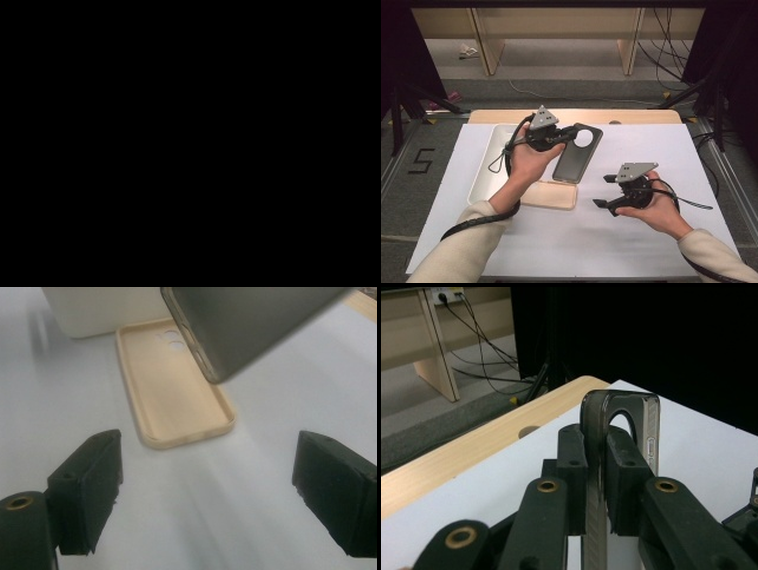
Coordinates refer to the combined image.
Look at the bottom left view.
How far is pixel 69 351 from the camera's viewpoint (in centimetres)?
27.4

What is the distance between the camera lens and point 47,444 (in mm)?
205

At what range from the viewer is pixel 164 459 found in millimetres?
201

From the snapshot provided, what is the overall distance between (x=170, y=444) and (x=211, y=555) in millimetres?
85

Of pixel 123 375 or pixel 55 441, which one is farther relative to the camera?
pixel 123 375

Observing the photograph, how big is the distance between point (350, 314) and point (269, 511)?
0.994 feet

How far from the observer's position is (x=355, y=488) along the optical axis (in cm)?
7.2

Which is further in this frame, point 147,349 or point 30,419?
point 147,349

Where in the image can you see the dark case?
(241, 327)

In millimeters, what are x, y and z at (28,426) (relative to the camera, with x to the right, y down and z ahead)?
(-136, -2, 215)

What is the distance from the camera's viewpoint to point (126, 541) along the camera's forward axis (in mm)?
165

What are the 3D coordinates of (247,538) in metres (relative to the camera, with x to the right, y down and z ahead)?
(0.038, 0.073, 0.169)

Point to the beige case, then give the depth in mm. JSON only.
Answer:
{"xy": [177, 387], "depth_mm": 247}

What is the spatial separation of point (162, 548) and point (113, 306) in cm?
24.0

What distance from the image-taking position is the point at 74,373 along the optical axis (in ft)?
0.834

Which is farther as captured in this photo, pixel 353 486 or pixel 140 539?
pixel 140 539

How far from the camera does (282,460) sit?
205mm

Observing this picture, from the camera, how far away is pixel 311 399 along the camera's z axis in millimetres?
245

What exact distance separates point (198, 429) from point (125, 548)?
0.106 m
